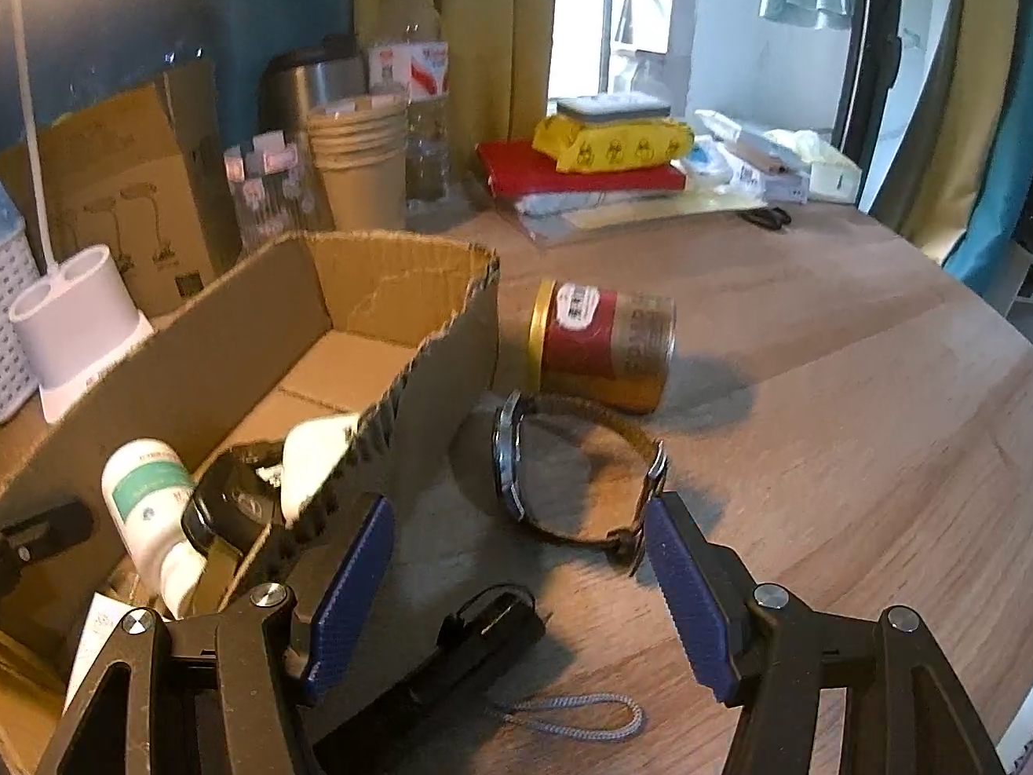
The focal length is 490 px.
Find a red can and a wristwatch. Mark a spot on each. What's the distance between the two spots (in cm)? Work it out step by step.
Red can: pixel (597, 345), depth: about 20.0 cm
Wristwatch: pixel (624, 543), depth: about 17.1 cm
Offset in the image plane: about 7.6 cm
Depth offset = 20.0 - 17.1 = 2.9 cm
Distance = sqrt(offset in the image plane^2 + depth offset^2) = sqrt(7.6^2 + 2.9^2) = 8.1 cm
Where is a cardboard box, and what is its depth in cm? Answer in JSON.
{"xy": [131, 167], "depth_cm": 22.3}
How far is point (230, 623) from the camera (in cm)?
6.3
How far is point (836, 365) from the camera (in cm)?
25.6
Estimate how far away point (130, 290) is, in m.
0.28
